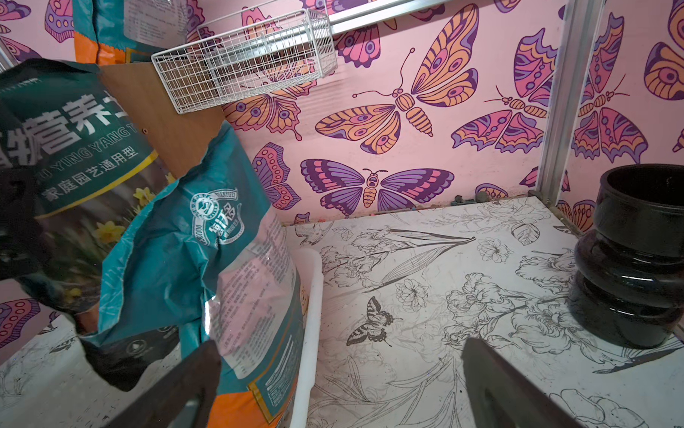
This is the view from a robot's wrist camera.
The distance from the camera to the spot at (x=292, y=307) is 26.8 centimeters.
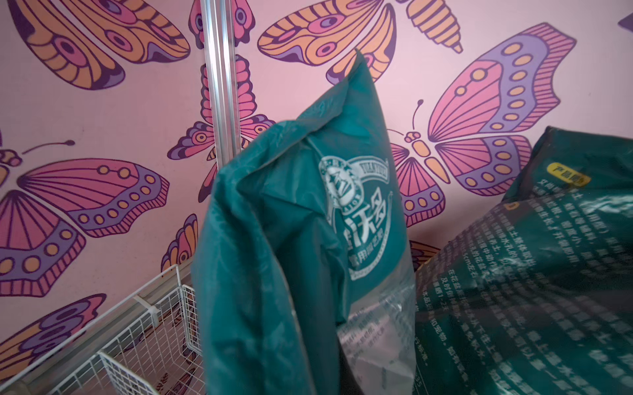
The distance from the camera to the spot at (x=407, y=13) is 27.1 centimeters.
